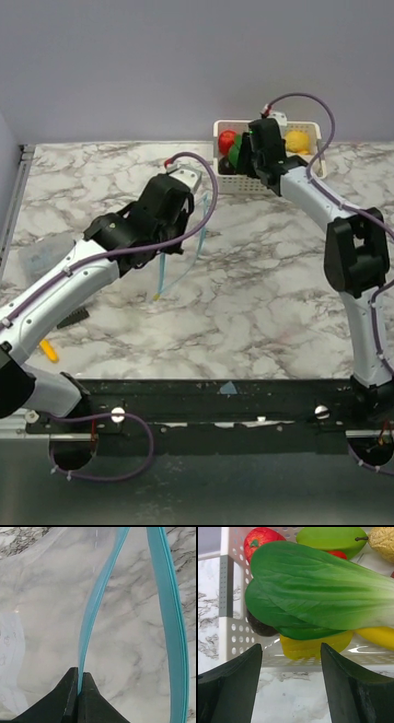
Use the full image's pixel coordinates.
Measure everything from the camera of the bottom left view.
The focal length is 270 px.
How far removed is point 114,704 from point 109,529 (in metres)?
0.226

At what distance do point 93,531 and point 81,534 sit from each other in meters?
0.016

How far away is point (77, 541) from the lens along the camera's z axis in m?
0.354

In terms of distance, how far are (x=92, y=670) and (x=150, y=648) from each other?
80 millimetres

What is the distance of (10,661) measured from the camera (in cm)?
35.1

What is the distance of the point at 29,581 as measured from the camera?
0.354 meters

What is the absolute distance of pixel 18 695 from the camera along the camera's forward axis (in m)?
0.351

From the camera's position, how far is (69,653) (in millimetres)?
353

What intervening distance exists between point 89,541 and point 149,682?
19.9 centimetres

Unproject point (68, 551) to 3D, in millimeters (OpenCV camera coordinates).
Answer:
(-39, -95, 355)

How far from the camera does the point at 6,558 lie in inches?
13.96

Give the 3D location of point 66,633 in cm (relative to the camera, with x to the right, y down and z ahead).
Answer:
(-4.2, 1.1, 35.3)

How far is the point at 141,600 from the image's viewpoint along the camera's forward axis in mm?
351

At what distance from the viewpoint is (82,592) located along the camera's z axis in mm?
354

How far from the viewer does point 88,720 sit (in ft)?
0.255

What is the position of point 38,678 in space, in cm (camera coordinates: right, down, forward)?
(-7.9, 7.1, 35.2)

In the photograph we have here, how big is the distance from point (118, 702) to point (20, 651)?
0.146 meters

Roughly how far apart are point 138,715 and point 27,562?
24.8 cm
